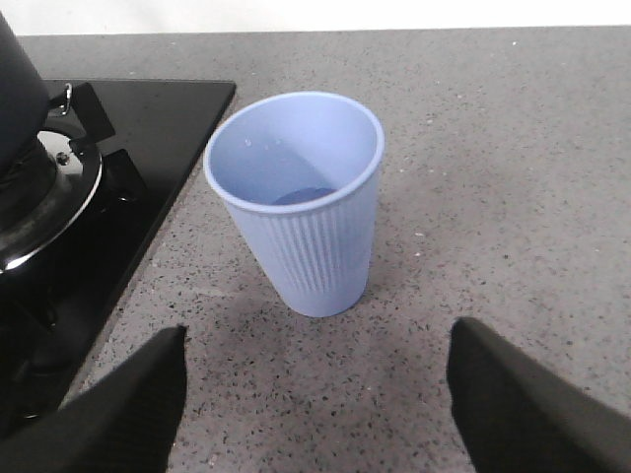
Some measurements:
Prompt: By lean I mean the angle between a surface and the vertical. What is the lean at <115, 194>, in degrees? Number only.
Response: 90

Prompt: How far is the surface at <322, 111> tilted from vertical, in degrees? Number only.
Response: 20

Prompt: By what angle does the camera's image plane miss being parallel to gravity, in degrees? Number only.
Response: 49

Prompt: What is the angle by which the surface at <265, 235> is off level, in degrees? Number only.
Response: 84

